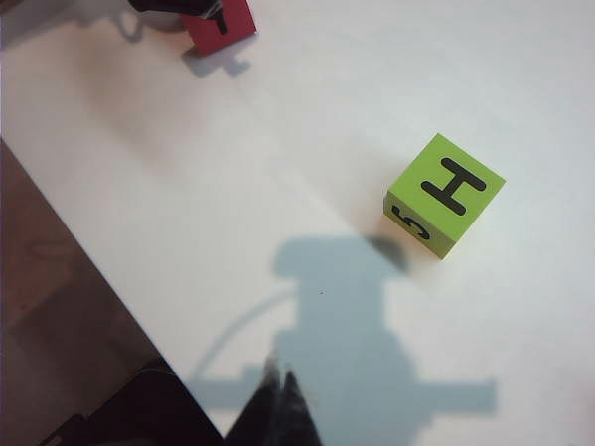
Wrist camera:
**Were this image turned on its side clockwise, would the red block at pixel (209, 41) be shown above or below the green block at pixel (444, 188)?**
Above

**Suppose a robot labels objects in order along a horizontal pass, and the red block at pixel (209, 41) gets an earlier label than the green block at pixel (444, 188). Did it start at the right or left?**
Left

